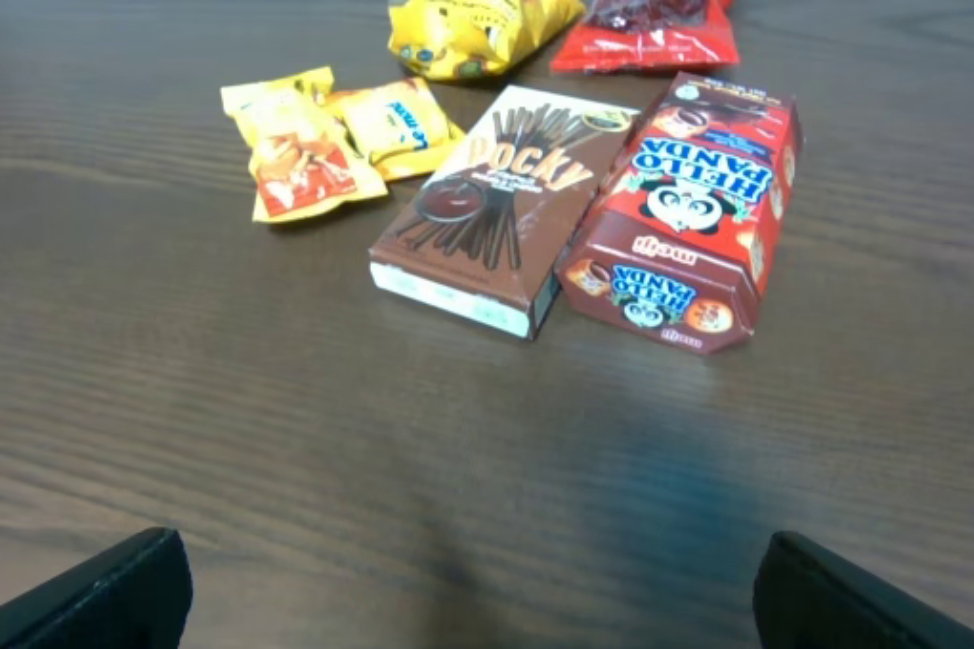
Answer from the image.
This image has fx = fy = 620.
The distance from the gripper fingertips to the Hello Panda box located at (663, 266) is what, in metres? About 0.171 metres
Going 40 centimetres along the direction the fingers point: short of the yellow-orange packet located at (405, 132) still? No
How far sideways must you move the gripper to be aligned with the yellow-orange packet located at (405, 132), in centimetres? Left by 3.1 centimetres
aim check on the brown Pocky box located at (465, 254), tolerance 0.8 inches Yes
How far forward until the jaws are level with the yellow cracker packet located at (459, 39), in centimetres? About 32.6 centimetres
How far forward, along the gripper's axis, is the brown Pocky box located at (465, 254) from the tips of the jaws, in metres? About 0.182 metres
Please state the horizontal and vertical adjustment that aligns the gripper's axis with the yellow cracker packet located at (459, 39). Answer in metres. Left by 0.004 metres and up by 0.073 metres
